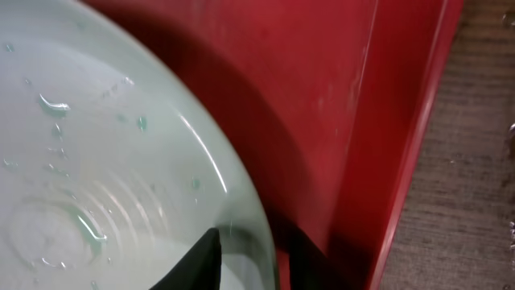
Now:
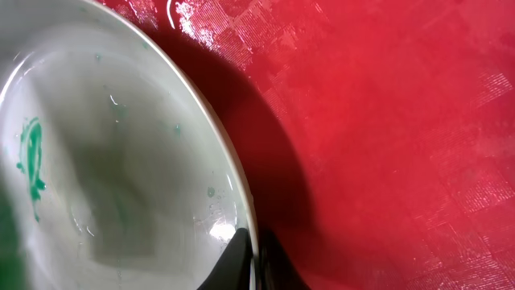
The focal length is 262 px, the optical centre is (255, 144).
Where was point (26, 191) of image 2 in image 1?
out of view
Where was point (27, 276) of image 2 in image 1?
out of view
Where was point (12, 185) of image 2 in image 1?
out of view
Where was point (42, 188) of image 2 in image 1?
out of view
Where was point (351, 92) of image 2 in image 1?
out of view
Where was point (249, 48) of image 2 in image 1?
out of view
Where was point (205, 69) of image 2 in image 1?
out of view
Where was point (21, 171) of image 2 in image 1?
out of view
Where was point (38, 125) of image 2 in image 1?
out of view
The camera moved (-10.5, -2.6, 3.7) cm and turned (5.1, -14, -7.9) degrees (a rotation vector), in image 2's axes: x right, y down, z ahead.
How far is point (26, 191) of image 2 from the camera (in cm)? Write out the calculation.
In image 1: out of view, so can't triangulate
Depth ≈ 14.5 cm
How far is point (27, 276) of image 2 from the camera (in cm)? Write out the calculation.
In image 1: out of view, so can't triangulate
Depth ≈ 15.2 cm
